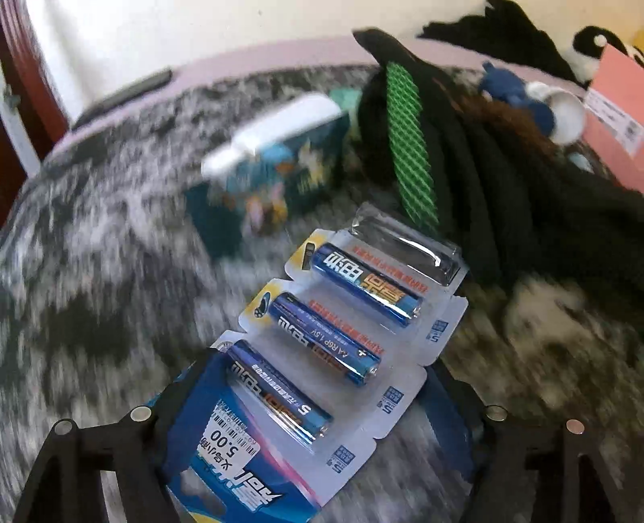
Operator: what depth is the grey mottled fleece blanket seen at (101,281) at
Give it in centimeters. No need to be exact. Return JSON.
Robot: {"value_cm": 13}
Operator: Depth check: which is nearer the camera, the spot at pixel (109,349) or the spot at pixel (290,464)? Return JSON.
Robot: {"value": "spot at pixel (290,464)"}
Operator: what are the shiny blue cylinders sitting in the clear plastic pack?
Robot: batteries
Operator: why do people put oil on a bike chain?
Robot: it cuts down friction and helps keep the chain from rusting.
Operator: Is the separation between the spot at pixel (246,303) and the camera under 20 centimetres? Return JSON.
Robot: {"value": true}
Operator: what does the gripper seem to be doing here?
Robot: picking up or holding a battery pack
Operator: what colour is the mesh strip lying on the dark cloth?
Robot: green
Operator: From this vantage point, how far off is the spot at pixel (327,355), in centimeters? No need to be exact. Return JSON.
Robot: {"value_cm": 9}
